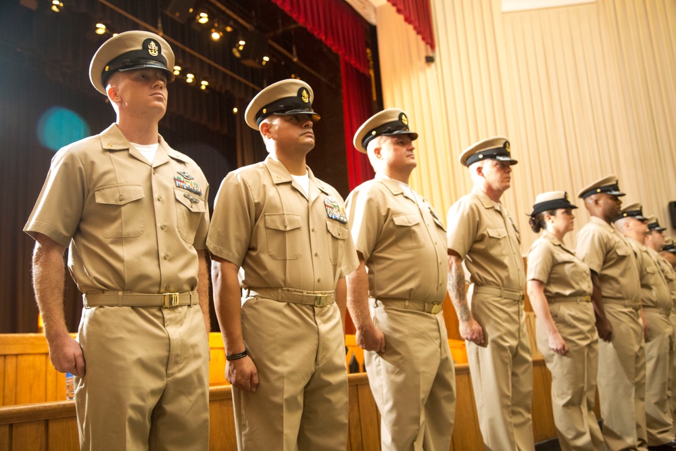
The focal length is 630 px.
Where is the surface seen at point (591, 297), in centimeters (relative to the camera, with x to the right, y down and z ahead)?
(159, 45, 398)

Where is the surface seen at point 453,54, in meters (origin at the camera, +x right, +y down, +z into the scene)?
(1.24, -1.83, 6.75)

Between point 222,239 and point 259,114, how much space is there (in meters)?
0.56

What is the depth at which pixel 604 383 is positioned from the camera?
3.92 meters

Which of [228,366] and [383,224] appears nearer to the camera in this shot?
[228,366]

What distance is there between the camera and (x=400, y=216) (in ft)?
8.55

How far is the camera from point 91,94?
7.08 meters

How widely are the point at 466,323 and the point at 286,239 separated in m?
1.20

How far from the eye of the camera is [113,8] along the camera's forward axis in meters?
5.89

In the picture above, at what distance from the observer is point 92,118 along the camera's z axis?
7.16 metres

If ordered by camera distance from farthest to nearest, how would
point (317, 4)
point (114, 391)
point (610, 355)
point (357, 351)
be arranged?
point (317, 4) > point (357, 351) > point (610, 355) > point (114, 391)

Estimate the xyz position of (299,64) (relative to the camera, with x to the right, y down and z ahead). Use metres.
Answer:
(-0.51, -2.13, 8.35)

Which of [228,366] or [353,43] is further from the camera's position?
[353,43]

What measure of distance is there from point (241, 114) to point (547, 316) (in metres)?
6.09

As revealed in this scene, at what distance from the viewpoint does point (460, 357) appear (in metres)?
5.37

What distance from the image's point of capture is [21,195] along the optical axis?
6281 millimetres

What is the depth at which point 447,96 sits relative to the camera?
21.9ft

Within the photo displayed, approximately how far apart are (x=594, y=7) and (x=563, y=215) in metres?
4.47

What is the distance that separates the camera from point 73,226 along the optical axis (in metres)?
1.70

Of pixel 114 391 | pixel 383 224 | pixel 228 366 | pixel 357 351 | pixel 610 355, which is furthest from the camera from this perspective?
pixel 357 351

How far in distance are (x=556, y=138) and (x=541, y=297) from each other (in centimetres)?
378

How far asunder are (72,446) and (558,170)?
583 centimetres
